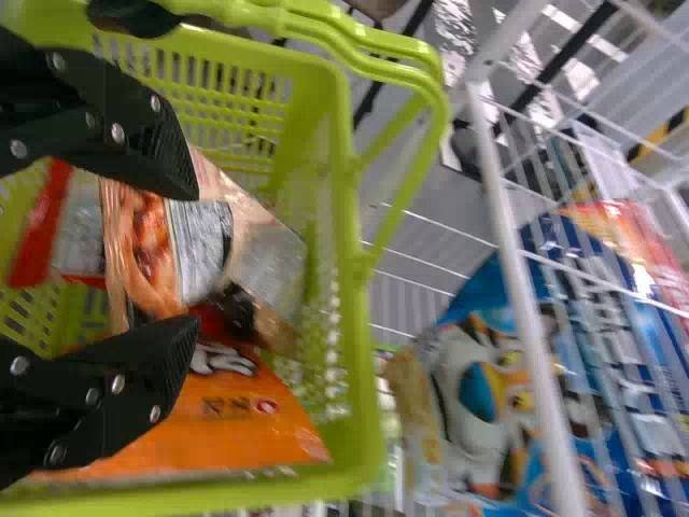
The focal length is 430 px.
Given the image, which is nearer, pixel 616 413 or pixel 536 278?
pixel 616 413

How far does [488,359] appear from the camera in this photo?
0.391 metres

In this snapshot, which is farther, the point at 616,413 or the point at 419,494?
the point at 419,494

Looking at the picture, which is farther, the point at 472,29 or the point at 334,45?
the point at 472,29

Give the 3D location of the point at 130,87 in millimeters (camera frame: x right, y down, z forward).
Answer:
(-67, -51, 128)

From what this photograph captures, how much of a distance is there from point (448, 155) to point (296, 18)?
204.0 cm

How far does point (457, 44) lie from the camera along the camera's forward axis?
2933 mm

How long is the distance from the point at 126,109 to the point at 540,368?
20.5 centimetres

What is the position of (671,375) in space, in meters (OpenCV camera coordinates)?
(0.243, 0.090, 0.317)

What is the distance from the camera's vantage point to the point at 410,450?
0.437 metres

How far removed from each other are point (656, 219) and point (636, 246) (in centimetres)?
5.7

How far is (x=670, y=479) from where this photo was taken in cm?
28.6

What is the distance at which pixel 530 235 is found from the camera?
0.400m

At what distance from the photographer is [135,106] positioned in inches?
5.13

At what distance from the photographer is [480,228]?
1.894 m

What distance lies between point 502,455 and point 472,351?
0.093 meters

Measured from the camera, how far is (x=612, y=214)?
0.391 meters

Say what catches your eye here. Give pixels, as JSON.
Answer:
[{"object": "red-edged bag", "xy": [69, 233]}, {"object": "orange bag", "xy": [237, 414]}, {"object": "beige snack bag", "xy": [252, 260]}, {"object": "green basket", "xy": [361, 323]}]
